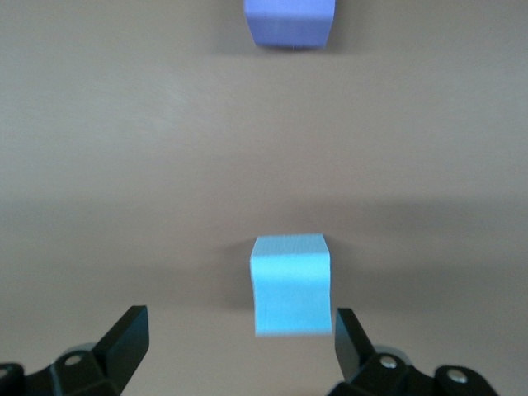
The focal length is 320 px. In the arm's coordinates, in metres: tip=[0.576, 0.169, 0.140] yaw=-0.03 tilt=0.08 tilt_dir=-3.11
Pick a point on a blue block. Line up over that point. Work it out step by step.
Blue block: pixel (290, 264)
Spot straight below the gripper: (256, 274)
Gap right in the image ≈ 0.023 m
Gap up in the image ≈ 0.008 m
Image right, in the arm's axes = (cos(yaw), sin(yaw)) = (cos(-0.03), sin(-0.03)) = (1.000, -0.030)
Image up, in the arm's axes = (-sin(yaw), cos(yaw)) = (0.030, 1.000)
Move = gap right × image right + gap up × image up = 0.023 × (1.000, -0.030) + 0.008 × (0.030, 1.000) = (0.023, 0.007) m
Target = tip + move = (0.576, 0.169) + (0.023, 0.007) = (0.599, 0.176) m
Length of the move = √(0.023² + 0.007²) = 0.024 m
Lined up before the move (within 0.02 m)? 0.024 ≥ 0.02, so no
